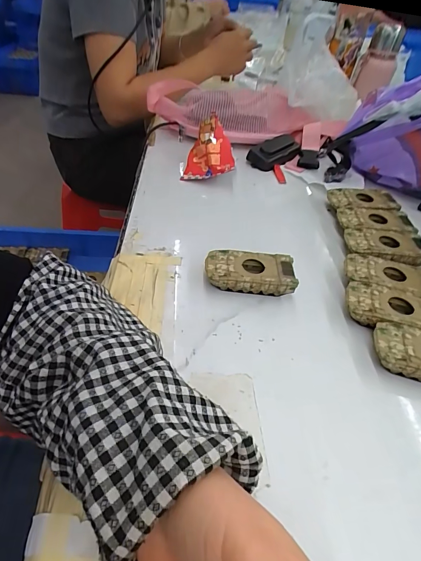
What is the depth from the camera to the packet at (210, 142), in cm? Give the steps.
Edges: (213, 112), (213, 176)
True span parallel to the image plane ≈ 10.3 cm
Span in the image = 176 − 112 = 64 px
Focal length ≈ 340 px
Distance = focal length × true span / span in the image = 340 × 10.3 / 64 = 54.7 cm
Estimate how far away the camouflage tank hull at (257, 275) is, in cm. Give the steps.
Edges: (204, 271), (297, 279)
True span parallel to the image plane ≈ 10.6 cm
Span in the image = √((297 − 204)² + (279 − 271)²) = 93 px
Distance = focal length × true span / span in the image = 340 × 10.6 / 93 = 38.8 cm
